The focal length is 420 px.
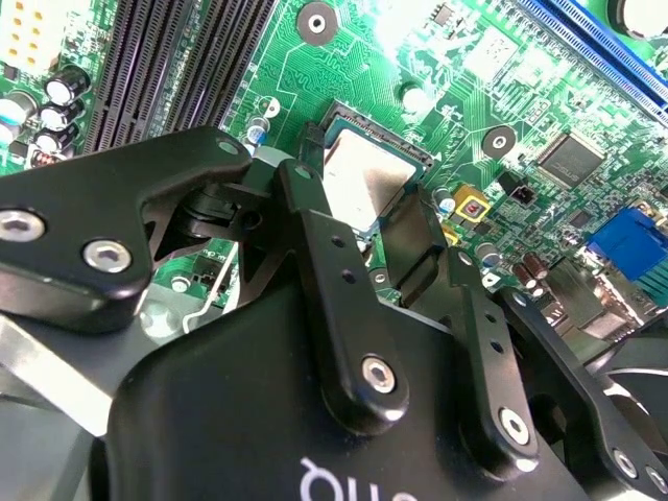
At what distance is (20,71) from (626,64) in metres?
0.181

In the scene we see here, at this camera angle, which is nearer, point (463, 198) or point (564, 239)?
point (463, 198)

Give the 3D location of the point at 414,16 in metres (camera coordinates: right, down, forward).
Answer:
(0.024, -0.068, 0.120)

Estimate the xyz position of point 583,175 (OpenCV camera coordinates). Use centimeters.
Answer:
(9.6, -2.8, 15.6)

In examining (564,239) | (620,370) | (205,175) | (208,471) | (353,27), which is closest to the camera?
(208,471)

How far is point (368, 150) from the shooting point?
0.140 metres

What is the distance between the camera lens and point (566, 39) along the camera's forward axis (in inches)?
4.60

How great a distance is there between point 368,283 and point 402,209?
2.86 inches

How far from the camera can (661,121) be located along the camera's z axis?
0.135 meters

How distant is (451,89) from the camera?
13.4 cm

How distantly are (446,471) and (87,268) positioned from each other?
66 millimetres

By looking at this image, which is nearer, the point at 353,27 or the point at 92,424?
the point at 92,424

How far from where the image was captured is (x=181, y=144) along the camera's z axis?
99 millimetres

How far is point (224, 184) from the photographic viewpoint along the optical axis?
0.104 metres

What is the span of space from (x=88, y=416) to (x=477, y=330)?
7.8cm

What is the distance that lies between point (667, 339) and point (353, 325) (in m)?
0.117

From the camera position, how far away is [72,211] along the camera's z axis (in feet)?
0.226

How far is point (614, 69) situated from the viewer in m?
0.123

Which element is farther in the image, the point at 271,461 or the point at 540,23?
the point at 540,23

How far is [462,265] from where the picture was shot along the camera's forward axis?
0.123 metres

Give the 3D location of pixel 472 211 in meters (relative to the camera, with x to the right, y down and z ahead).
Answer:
(0.054, -0.014, 0.159)

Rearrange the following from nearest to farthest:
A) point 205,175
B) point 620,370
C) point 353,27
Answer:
point 205,175 → point 353,27 → point 620,370
